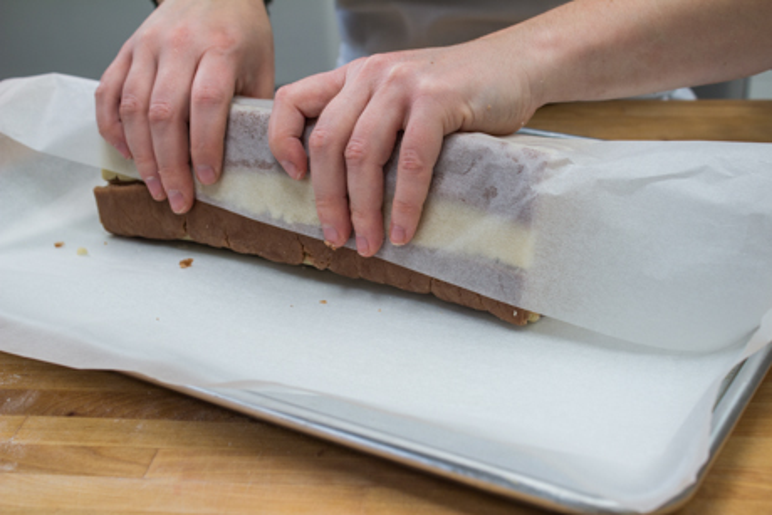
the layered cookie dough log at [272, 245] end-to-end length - 220 mm
